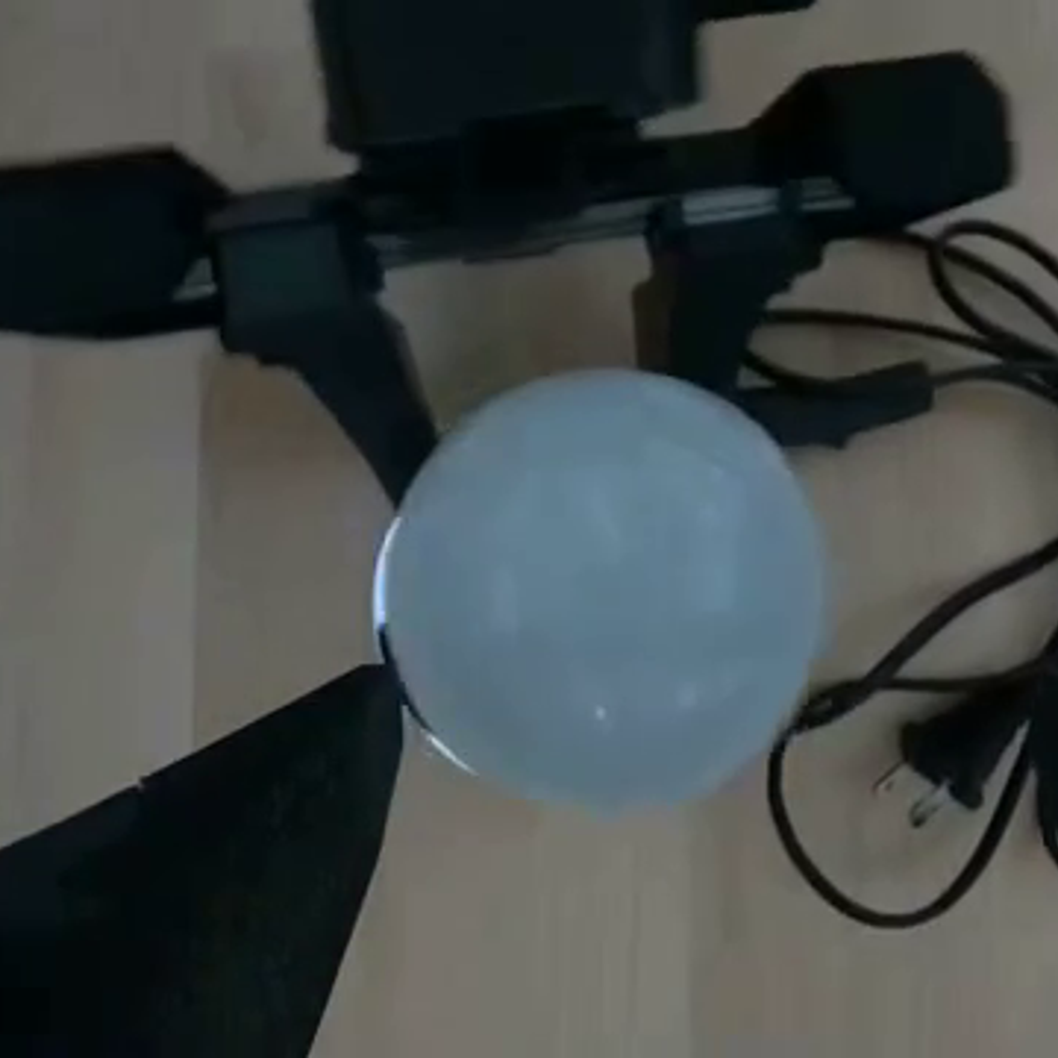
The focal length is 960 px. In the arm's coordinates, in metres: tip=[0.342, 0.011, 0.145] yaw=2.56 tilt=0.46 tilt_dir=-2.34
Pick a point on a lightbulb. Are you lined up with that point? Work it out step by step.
Lightbulb: at (598, 592)
Where the gripper would land: (708, 693)
Gap right in the image ≈ -0.014 m
Gap up in the image ≈ 0.012 m
Image right, in the arm's axes = (cos(yaw), sin(yaw)) = (cos(2.56), sin(2.56)) = (-0.836, 0.549)
Image up, in the arm's axes = (-sin(yaw), cos(yaw)) = (-0.549, -0.836)
Move = gap right * image right + gap up * image up = -0.014 * (-0.836, 0.549) + 0.012 * (-0.549, -0.836) = (0.005, -0.018) m
Goal = tip + move = (0.342, 0.011) + (0.005, -0.018) = (0.347, -0.007) m
Distance to move = sqrt(0.005^2 + (-0.018)^2) = 0.019 m
Lined up (within 0.02 m)? 0.019 < 0.02, so yes
